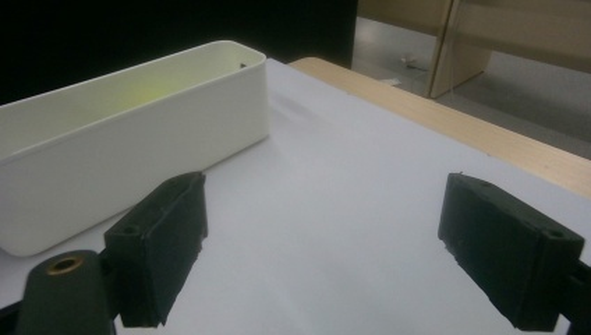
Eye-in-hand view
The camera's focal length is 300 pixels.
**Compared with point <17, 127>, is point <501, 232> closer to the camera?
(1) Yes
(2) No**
1

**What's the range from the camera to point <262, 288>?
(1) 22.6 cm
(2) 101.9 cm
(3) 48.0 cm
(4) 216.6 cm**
1

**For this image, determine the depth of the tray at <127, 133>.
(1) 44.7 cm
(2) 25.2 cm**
2

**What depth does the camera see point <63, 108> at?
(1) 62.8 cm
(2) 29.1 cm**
2

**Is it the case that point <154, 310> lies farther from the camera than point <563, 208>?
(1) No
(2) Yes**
1

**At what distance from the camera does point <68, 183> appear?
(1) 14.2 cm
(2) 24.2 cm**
2

